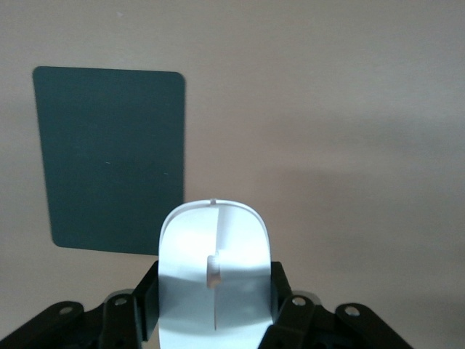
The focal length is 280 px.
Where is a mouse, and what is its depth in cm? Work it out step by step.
Position in the image: (215, 273)
Opposite edges: (158, 274), (269, 274)
Apparent size = 269 - 158 = 111 px
Real size ≈ 5.3 cm
Depth = focal length * real size / apparent size = 280 * 5.3 / 111 = 13.4 cm
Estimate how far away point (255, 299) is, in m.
0.14
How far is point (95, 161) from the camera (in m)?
0.31
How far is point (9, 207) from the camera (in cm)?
33.4
